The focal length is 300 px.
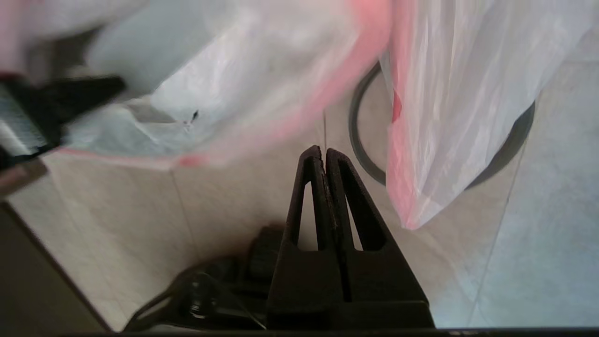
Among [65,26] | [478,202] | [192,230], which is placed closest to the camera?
[65,26]

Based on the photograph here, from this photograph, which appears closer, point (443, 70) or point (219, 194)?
point (443, 70)

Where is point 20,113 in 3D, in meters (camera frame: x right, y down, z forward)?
(-0.204, -0.040, 0.217)

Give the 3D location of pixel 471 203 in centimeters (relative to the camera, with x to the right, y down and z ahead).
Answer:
(29.7, 6.0, 51.4)

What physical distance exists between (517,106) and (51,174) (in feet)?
2.765

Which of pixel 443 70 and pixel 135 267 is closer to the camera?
pixel 443 70

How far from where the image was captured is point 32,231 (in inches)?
30.22

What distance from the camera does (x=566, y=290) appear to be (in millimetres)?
568

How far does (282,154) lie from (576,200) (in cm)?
48.9

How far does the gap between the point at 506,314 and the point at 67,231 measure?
1.034 m

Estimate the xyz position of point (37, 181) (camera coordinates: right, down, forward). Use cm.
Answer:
(-59.4, 3.0, 67.3)

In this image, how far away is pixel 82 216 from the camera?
0.701 metres

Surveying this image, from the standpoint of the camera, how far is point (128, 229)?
690 mm

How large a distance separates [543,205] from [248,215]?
20.70 inches

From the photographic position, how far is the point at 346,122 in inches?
18.98

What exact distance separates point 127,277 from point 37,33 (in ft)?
2.356

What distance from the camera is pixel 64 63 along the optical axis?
0.833 ft

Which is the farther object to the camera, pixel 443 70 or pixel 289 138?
pixel 289 138

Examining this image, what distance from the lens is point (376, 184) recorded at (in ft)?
1.731

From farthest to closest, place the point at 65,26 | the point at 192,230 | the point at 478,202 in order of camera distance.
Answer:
the point at 192,230 > the point at 478,202 > the point at 65,26

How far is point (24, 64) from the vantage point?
0.232 meters

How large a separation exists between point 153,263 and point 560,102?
0.856 metres

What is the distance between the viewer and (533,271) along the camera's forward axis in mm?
560
